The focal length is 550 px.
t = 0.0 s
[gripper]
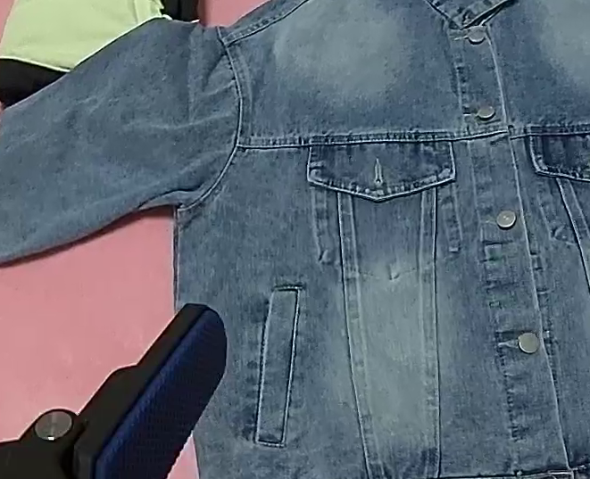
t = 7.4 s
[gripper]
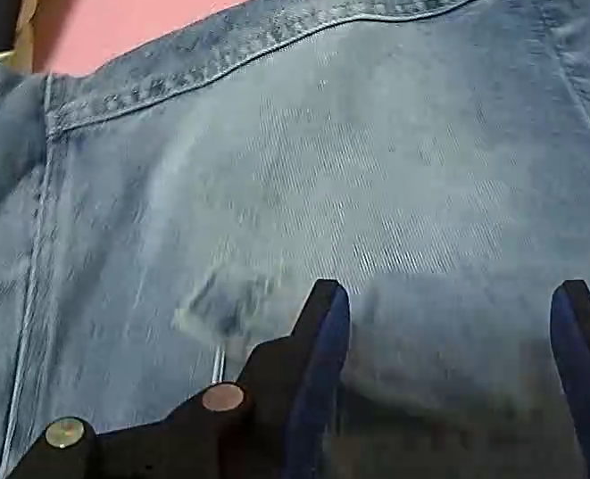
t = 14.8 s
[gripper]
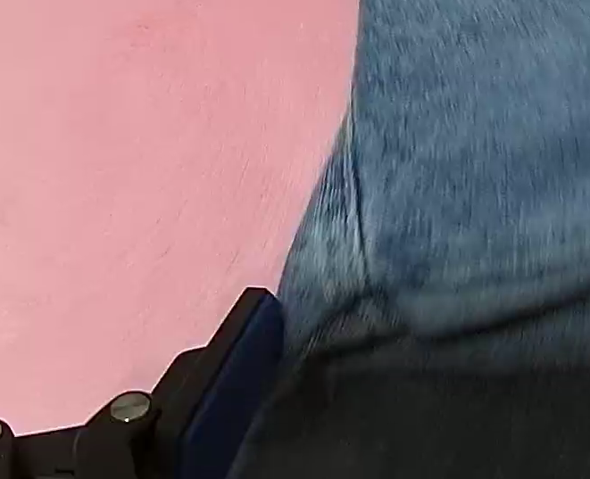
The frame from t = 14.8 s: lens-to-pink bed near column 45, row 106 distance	19.5 centimetres.
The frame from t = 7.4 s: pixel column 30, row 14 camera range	23.6 centimetres.
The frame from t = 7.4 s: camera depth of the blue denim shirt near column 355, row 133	19.0 centimetres.
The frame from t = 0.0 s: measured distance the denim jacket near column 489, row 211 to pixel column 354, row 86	18.0 centimetres.
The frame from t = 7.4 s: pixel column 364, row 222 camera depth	17.9 centimetres.
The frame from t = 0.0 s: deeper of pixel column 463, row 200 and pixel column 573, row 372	Pixel column 463, row 200.
